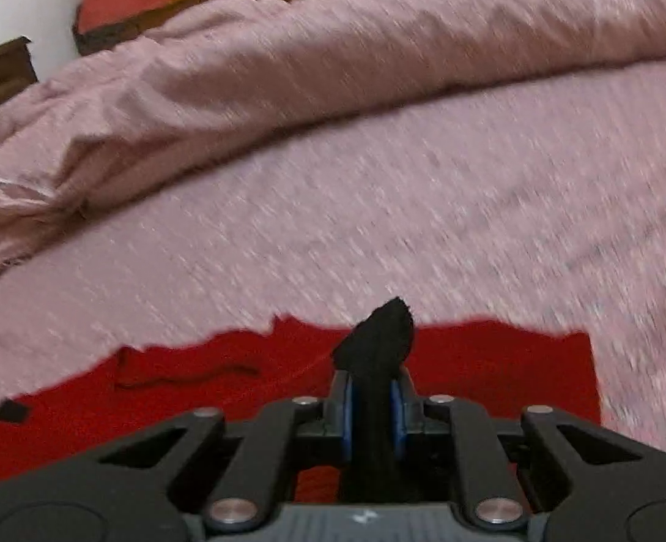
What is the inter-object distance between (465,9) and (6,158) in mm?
742

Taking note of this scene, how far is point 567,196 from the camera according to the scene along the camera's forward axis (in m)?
0.316

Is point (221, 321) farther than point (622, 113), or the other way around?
point (622, 113)

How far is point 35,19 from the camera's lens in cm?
170.9

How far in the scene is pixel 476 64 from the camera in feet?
1.678

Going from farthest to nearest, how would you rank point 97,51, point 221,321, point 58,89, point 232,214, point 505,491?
point 97,51
point 58,89
point 232,214
point 221,321
point 505,491

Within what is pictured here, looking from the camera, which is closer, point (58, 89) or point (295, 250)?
point (295, 250)

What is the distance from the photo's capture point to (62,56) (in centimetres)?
194.5

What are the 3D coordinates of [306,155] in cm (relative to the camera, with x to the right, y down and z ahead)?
(-3.2, -13.5, 52.3)

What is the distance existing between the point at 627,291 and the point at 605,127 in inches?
9.64

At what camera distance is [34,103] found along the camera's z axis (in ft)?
2.901

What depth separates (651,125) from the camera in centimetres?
36.1

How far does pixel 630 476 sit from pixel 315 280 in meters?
0.291

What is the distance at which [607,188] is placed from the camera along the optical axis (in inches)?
12.09

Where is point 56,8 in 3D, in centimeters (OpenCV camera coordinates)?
(-155.6, -142.9, 185.2)

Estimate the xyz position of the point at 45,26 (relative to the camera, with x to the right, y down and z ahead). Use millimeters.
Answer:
(-1547, -1276, 1788)

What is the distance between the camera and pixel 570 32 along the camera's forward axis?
18.76 inches

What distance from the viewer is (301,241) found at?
15.17 inches

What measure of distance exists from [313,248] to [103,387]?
0.199 meters

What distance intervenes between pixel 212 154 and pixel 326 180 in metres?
0.207

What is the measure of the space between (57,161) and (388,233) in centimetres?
52.0

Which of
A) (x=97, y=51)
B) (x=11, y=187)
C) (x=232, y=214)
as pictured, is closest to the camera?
(x=232, y=214)

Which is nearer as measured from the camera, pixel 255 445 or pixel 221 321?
pixel 255 445
